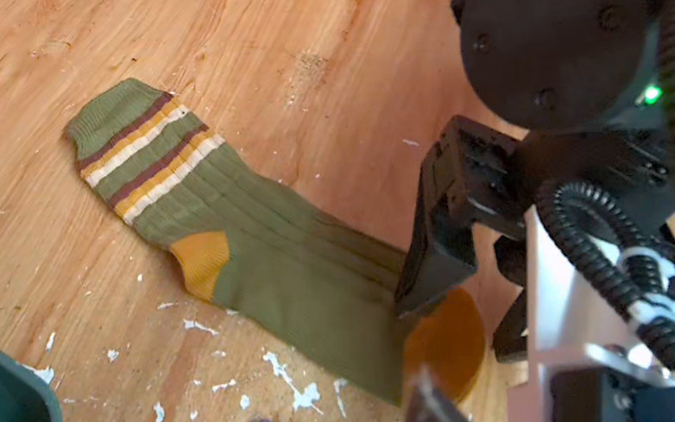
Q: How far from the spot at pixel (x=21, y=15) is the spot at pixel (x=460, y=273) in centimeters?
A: Measured point to point, the spot at pixel (x=460, y=273) and the spot at pixel (x=21, y=15) are 48.1 centimeters apart.
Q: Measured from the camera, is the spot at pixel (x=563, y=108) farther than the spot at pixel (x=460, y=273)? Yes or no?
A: no
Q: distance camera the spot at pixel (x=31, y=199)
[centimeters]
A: The spot at pixel (x=31, y=199) is at a depth of 41.3 centimeters.
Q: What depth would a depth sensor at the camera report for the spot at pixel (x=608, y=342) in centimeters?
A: By my estimate, the spot at pixel (x=608, y=342) is 24.1 centimeters from the camera.
